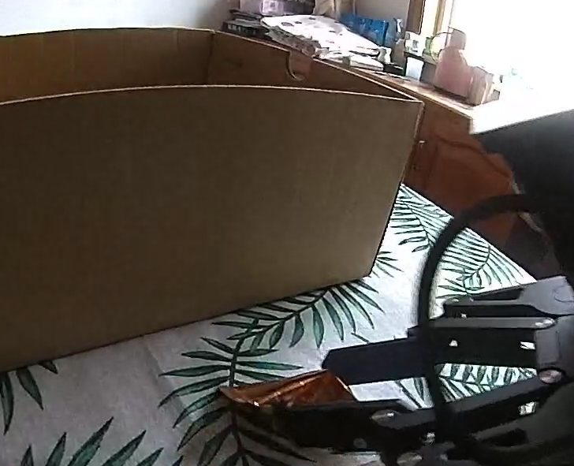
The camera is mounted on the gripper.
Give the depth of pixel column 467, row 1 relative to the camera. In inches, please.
69.8 in.
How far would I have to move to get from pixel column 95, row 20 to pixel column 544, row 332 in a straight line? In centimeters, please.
209.3 cm.
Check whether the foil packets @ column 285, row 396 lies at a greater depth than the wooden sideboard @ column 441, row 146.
No.
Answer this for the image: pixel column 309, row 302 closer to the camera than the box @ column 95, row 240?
No.
